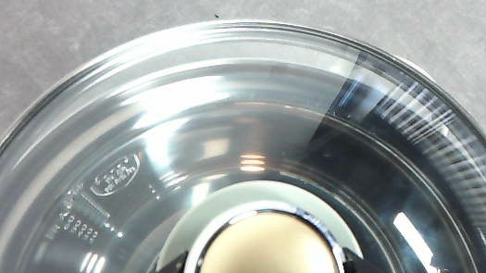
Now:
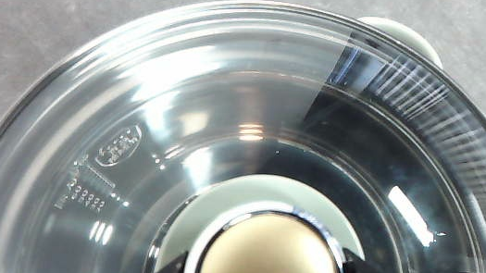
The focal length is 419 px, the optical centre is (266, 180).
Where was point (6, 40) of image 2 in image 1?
[6, 76]
